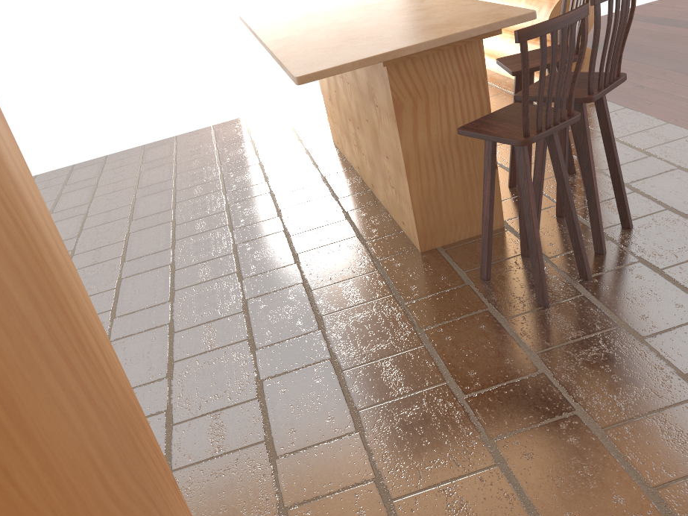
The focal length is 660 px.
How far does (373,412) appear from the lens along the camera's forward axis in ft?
9.22

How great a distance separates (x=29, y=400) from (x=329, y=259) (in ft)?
11.5

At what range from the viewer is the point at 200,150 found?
691 centimetres

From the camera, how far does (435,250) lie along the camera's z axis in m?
3.93

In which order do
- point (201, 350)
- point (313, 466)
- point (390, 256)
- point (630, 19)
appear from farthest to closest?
point (390, 256) → point (201, 350) → point (630, 19) → point (313, 466)

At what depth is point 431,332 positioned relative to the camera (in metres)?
3.22

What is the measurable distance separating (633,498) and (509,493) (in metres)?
0.40

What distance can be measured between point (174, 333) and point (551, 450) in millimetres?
2175

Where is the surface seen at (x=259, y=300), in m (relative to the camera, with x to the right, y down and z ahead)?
(-0.49, 0.25, 3.86)

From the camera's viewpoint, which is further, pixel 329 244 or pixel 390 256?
pixel 329 244

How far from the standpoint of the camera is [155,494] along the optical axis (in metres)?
0.79

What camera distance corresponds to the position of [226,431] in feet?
9.53

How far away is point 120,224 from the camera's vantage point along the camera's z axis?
549 centimetres

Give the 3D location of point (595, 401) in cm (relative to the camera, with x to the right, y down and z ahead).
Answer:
(98, 56, 260)

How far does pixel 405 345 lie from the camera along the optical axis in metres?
3.18

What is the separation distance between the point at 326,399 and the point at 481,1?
7.62 feet

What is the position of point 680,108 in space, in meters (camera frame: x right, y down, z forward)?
(2.54, -1.13, 5.03)

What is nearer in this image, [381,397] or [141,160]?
[381,397]

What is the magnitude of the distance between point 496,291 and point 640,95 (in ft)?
9.94

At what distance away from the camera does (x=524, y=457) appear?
7.97ft

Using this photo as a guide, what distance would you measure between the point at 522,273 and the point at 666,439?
1.29 m

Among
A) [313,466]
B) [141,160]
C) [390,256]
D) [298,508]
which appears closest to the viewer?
[298,508]

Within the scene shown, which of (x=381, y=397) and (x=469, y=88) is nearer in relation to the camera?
(x=381, y=397)
